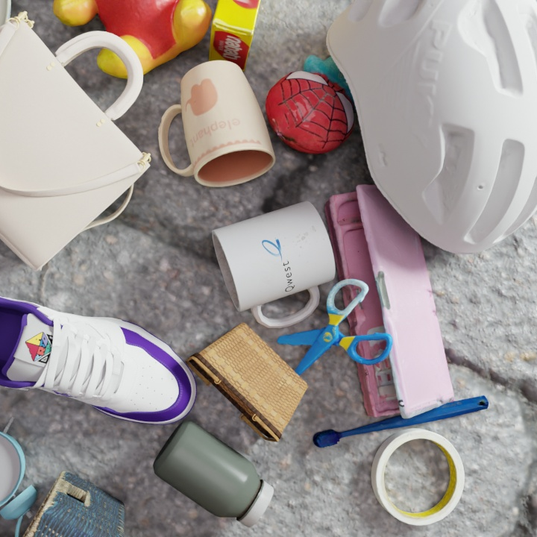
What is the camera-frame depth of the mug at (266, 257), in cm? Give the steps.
Opposite edges: (262, 214), (296, 323)
True size parallel to the image plane ≈ 11.2 cm
Apparent size = √((296 − 262)² + (323 − 214)²) = 114 px
Focal length ≈ 680 px
Distance from the camera = focal length × true size / apparent size = 680 × 11.2 / 114 = 66.8 cm
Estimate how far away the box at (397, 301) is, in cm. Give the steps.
Opposite edges: (363, 185), (413, 416)
True size parallel to the image plane ≈ 23.7 cm
Apparent size = √((413 − 363)² + (416 − 185)²) = 236 px
Distance from the camera = focal length × true size / apparent size = 680 × 23.7 / 236 = 68.3 cm
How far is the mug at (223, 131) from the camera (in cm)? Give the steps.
Opposite edges: (216, 60), (216, 187)
True size parallel to the image plane ≈ 12.6 cm
Apparent size = 187 − 60 = 127 px
Distance from the camera = focal length × true size / apparent size = 680 × 12.6 / 127 = 67.5 cm
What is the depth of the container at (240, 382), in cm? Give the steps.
Opposite edges: (194, 354), (280, 439)
True size parallel to the image plane ≈ 11.7 cm
Apparent size = √((280 − 194)² + (439 − 354)²) = 121 px
Distance from the camera = focal length × true size / apparent size = 680 × 11.7 / 121 = 65.8 cm
